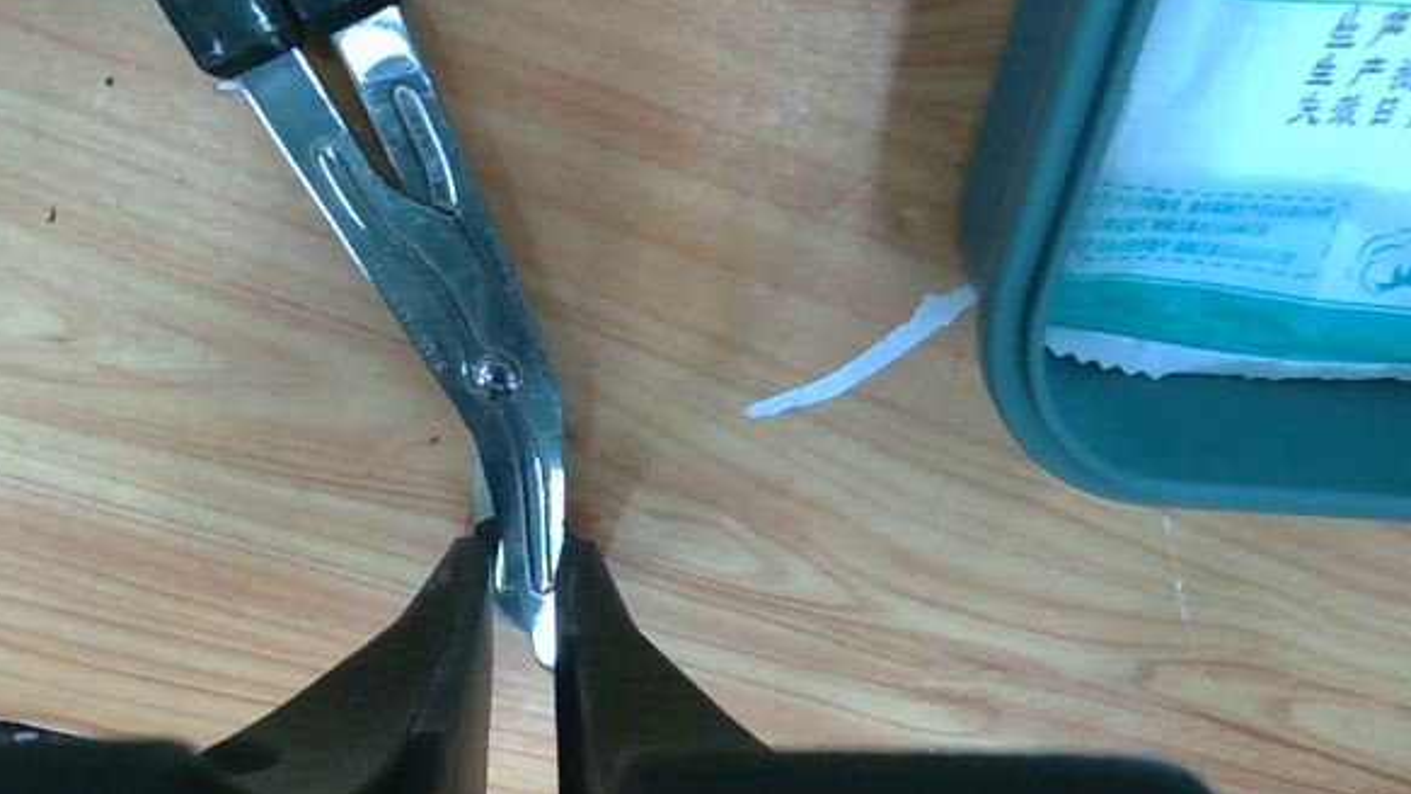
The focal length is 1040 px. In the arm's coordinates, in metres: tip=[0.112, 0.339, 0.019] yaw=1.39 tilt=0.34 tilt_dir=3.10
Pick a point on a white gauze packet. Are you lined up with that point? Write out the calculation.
White gauze packet: pixel (1346, 221)
Where the gripper would land: (531, 555)
Offset right in the picture: about 0.091 m
Offset up in the picture: about 0.055 m
Picture right, in the arm's axes = (cos(yaw), sin(yaw)) = (cos(1.39), sin(1.39)) = (0.180, 0.984)
Picture up, in the arm's axes = (-sin(yaw), cos(yaw)) = (-0.984, 0.180)
Move = offset right * picture right + offset up * picture up = 0.091 * (0.180, 0.984) + 0.055 * (-0.984, 0.180) = (-0.038, 0.099) m
Goal = tip + move = (0.112, 0.339) + (-0.038, 0.099) = (0.074, 0.438) m
Distance to move = sqrt((-0.038)^2 + 0.099^2) = 0.106 m
Lined up (within 0.02 m)? 0.106 >= 0.02, so no
